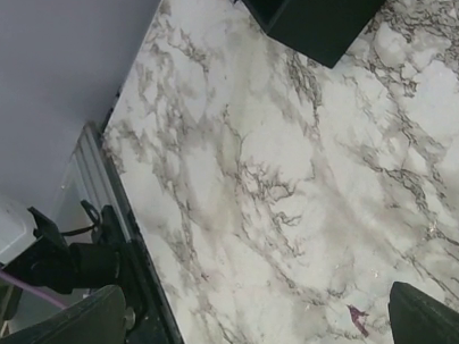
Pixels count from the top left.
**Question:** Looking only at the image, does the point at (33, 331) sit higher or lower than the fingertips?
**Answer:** Lower

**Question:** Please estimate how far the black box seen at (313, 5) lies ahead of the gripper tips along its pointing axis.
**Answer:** About 0.251 metres

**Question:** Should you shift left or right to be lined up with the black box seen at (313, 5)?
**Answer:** Right

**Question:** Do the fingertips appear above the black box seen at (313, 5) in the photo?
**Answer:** No

